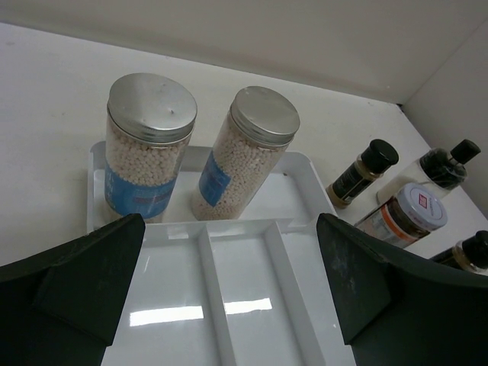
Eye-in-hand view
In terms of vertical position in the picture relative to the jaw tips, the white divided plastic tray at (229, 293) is further down.
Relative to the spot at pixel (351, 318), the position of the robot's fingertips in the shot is higher.
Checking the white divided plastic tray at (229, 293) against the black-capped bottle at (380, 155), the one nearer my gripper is the white divided plastic tray.
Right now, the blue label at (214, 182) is 133 mm from the gripper tips.
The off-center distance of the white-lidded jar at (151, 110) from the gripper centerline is 51 mm to the left.
